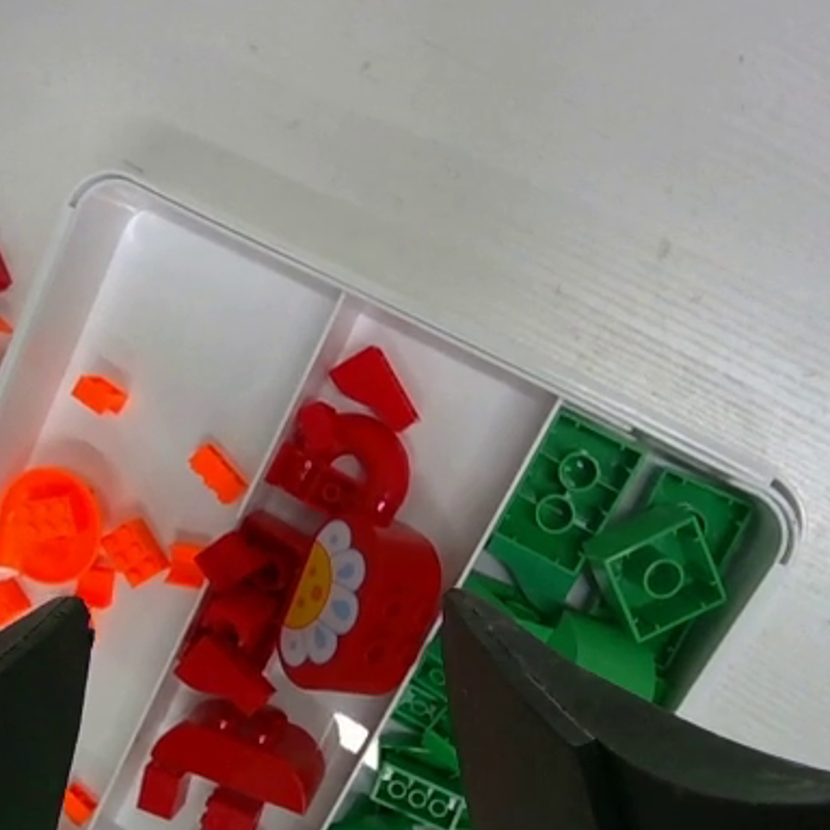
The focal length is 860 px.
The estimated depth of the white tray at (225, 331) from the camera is 33cm.
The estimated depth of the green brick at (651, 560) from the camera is 27cm.
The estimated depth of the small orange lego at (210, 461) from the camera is 33cm.
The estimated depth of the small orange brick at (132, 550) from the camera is 34cm.
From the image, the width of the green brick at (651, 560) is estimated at 3cm.
